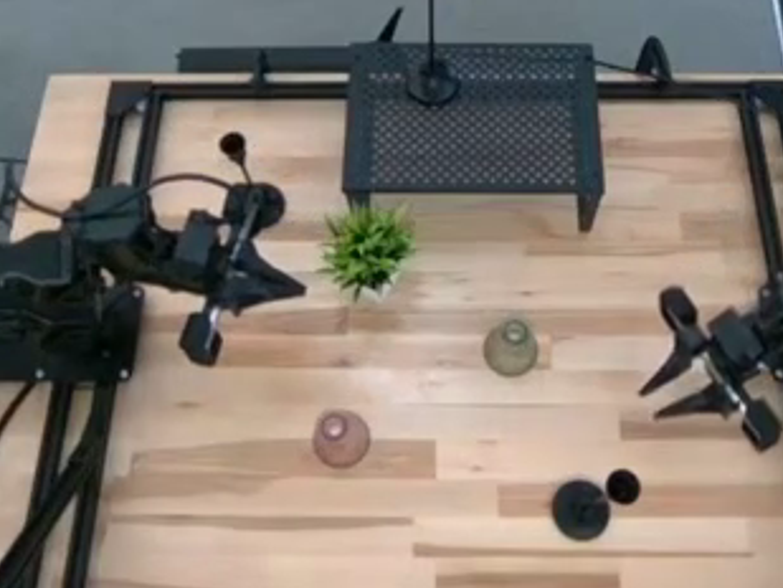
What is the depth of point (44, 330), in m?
0.919
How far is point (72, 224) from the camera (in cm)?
76.3
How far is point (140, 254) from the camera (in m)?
0.820
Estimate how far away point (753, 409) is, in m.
0.806
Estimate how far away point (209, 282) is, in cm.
80.4
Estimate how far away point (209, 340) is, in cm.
82.9
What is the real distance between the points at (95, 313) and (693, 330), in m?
0.669
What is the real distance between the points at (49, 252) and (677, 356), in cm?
66.8
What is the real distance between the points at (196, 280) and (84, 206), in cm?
12.6
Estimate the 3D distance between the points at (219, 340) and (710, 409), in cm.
52.2
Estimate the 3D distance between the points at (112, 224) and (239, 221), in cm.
13.0
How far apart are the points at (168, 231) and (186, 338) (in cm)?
10.4
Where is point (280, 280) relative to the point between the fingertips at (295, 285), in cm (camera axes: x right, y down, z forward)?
-1.5, -0.5, -0.4
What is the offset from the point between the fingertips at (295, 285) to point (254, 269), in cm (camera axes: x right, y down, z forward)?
-4.1, -1.5, 0.0
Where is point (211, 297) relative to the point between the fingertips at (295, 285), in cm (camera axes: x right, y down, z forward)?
-8.0, 1.1, -1.3
